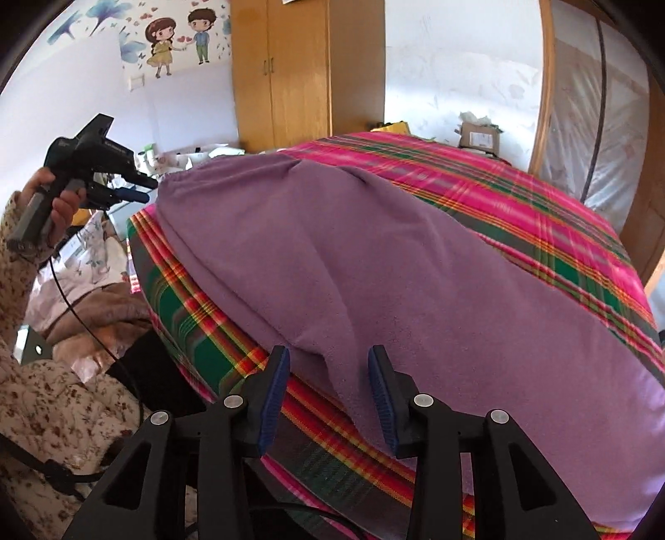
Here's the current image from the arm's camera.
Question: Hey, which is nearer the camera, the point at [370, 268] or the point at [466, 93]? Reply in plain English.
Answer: That would be the point at [370, 268].

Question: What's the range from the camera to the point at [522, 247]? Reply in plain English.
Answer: Close to 22.3 centimetres.

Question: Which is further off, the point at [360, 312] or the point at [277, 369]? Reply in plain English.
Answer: The point at [360, 312] is more distant.

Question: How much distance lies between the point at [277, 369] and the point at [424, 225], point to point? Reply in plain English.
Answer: roughly 15.2 centimetres

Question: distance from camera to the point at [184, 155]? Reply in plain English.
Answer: That's 111.0 centimetres.

